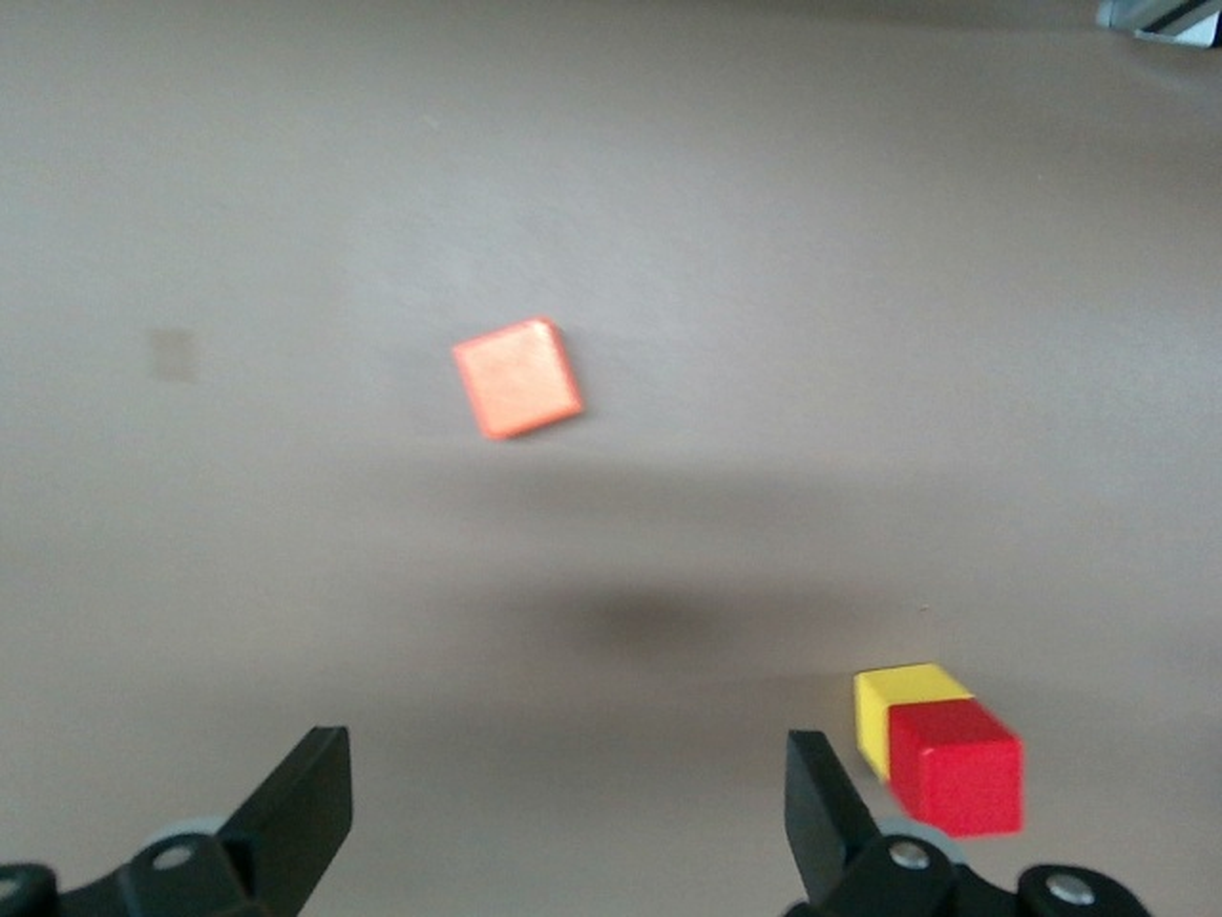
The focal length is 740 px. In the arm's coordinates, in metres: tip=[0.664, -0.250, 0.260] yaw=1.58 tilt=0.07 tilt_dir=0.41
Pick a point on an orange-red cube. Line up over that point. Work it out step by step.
Orange-red cube: at (516, 367)
Where the gripper would land: (586, 505)
Error right in the picture ≈ -0.032 m
Error up in the picture ≈ 0.080 m
Picture right, in the arm's axes = (cos(yaw), sin(yaw)) = (cos(1.58), sin(1.58)) = (-0.009, 1.000)
Picture up, in the arm's axes = (-sin(yaw), cos(yaw)) = (-1.000, -0.009)
Move = error right × picture right + error up × picture up = -0.032 × (-0.009, 1.000) + 0.080 × (-1.000, -0.009) = (-0.080, -0.033) m
Goal = tip + move = (0.664, -0.250) + (-0.080, -0.033) = (0.584, -0.283) m
Distance to move = √((-0.080)² + (-0.033)²) = 0.087 m
Lined up to begin with (within 0.02 m)? 0.087 ≥ 0.02, so no
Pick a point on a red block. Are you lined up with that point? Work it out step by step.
Red block: at (957, 759)
Where the gripper would land: (586, 505)
Error right in the picture ≈ 0.181 m
Error up in the picture ≈ -0.115 m
Picture right, in the arm's axes = (cos(yaw), sin(yaw)) = (cos(1.58), sin(1.58)) = (-0.009, 1.000)
Picture up, in the arm's axes = (-sin(yaw), cos(yaw)) = (-1.000, -0.009)
Move = error right × picture right + error up × picture up = 0.181 × (-0.009, 1.000) + (-0.115) × (-1.000, -0.009) = (0.113, 0.182) m
Goal = tip + move = (0.664, -0.250) + (0.113, 0.182) = (0.777, -0.068) m
Distance to move = √(0.113² + 0.182²) = 0.214 m
Lined up (within 0.02 m)? 0.214 ≥ 0.02, so no
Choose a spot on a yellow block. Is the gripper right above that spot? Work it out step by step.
Yellow block: at (881, 688)
Where the gripper would land: (586, 505)
Error right in the picture ≈ 0.167 m
Error up in the picture ≈ -0.108 m
Picture right, in the arm's axes = (cos(yaw), sin(yaw)) = (cos(1.58), sin(1.58)) = (-0.009, 1.000)
Picture up, in the arm's axes = (-sin(yaw), cos(yaw)) = (-1.000, -0.009)
Move = error right × picture right + error up × picture up = 0.167 × (-0.009, 1.000) + (-0.108) × (-1.000, -0.009) = (0.106, 0.168) m
Goal = tip + move = (0.664, -0.250) + (0.106, 0.168) = (0.770, -0.082) m
Distance to move = √(0.106² + 0.168²) = 0.199 m
Lined up (within 0.02 m)? 0.199 ≥ 0.02, so no
